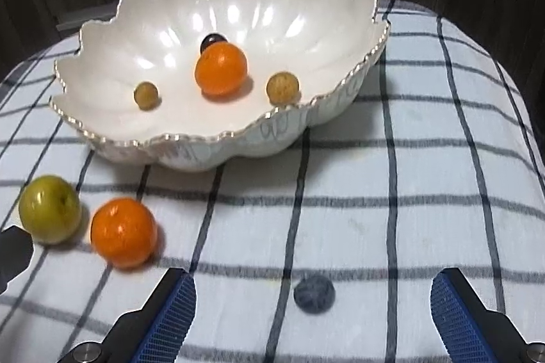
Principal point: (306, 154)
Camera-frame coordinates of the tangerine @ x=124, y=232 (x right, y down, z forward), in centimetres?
-11.2, 3.9, 21.3
